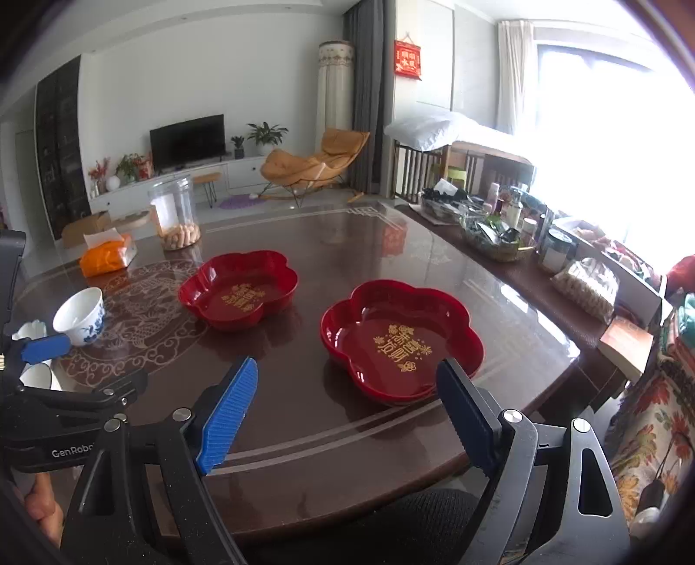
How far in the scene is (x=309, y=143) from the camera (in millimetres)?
2750

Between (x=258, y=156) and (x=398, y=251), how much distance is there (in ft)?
8.58

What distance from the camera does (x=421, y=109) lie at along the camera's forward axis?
2129mm

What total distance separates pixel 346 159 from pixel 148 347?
215.5cm

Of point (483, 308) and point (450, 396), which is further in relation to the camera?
point (483, 308)

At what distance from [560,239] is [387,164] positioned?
2.12 meters

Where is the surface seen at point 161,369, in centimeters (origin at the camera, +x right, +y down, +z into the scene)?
(-22.9, 10.3, 26.8)

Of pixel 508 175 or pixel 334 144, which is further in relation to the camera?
pixel 508 175

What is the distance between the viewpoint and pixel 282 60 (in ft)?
6.93

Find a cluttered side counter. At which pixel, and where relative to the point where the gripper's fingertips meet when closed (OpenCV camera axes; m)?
(513, 235), offset (0.508, -0.193, 0.550)

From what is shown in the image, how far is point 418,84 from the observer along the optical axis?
1.98m

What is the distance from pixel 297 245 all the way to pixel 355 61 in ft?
8.99

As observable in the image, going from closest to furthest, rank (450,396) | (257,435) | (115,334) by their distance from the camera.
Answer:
1. (450,396)
2. (257,435)
3. (115,334)

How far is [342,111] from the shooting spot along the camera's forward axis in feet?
7.76

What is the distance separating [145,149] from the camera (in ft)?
6.73

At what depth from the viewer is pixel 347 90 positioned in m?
2.24

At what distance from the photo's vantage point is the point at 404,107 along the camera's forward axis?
2.06 metres

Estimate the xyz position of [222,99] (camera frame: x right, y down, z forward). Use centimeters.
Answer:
(-129.9, -201.9, 213.3)
